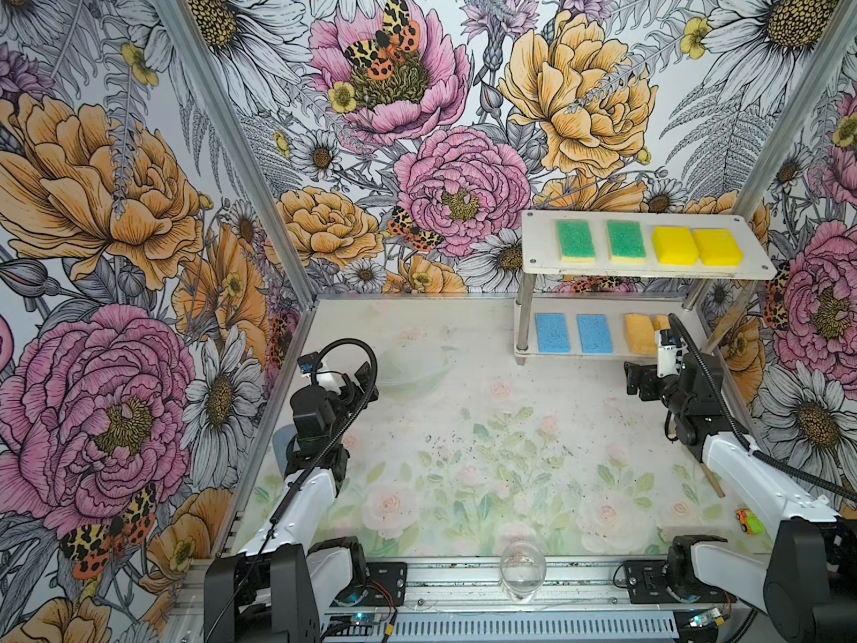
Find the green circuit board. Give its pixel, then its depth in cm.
(713, 614), 72.1 cm
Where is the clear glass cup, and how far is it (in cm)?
(523, 567), 78.3 cm
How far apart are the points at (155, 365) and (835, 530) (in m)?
0.995
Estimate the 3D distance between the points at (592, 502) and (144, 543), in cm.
80.5
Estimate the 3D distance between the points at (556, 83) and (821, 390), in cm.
82.8
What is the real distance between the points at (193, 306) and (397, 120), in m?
0.573
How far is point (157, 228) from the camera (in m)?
0.706
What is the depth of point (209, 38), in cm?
77.9
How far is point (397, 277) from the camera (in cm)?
124.2
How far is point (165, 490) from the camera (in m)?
0.715
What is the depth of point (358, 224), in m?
1.099
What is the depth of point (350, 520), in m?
0.829
